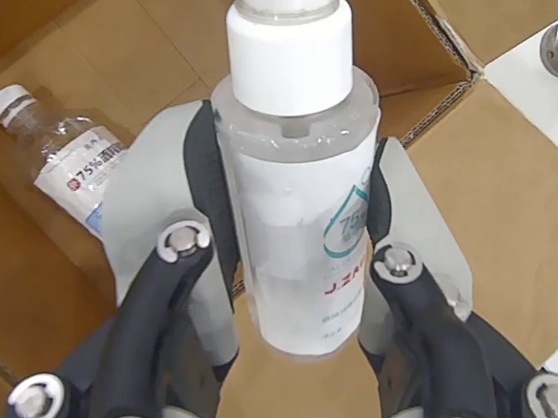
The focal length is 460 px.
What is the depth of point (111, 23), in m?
0.37
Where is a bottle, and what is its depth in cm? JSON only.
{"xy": [297, 115], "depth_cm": 9.9}
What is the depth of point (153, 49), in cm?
37.9
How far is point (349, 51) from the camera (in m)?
0.10
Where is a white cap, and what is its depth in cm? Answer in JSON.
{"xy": [288, 21], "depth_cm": 8.9}
